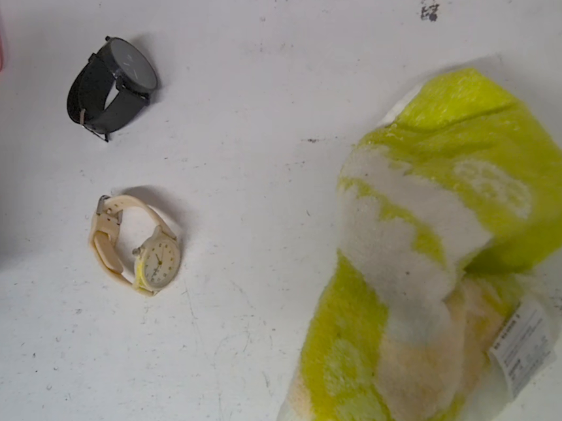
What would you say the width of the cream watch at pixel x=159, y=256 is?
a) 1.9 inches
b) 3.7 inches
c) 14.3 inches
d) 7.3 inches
a
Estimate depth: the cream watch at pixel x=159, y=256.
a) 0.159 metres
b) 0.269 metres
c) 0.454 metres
b
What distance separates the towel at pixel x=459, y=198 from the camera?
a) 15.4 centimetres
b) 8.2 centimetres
a
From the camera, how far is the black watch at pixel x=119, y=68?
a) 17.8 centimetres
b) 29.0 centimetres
b
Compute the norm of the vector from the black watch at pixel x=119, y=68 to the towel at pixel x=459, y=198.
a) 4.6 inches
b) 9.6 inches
b
